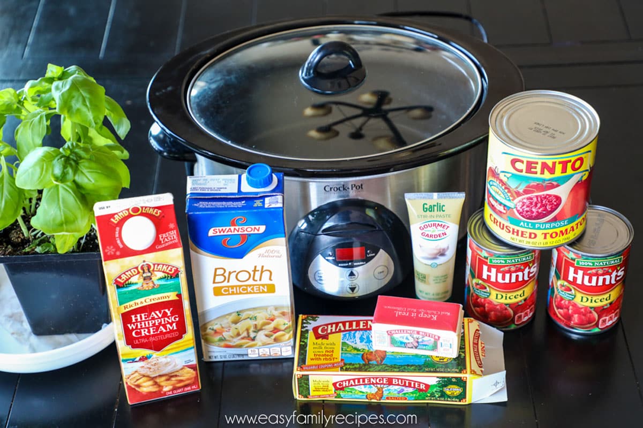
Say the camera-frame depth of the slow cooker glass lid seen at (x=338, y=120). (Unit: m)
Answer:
Around 1.37 m.
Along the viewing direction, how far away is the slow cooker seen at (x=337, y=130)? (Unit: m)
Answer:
Around 1.36 m.
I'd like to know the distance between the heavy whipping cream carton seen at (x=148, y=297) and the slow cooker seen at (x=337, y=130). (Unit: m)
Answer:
Around 0.27 m.
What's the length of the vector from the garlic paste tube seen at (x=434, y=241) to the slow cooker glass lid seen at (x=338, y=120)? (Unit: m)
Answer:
Around 0.16 m.
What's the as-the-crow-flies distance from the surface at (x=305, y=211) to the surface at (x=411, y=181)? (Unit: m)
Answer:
Around 0.12 m.
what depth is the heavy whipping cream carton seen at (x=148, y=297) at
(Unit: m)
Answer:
Around 1.26 m.
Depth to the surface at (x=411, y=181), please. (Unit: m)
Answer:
Around 1.34 m.
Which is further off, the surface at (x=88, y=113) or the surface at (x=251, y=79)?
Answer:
The surface at (x=251, y=79).
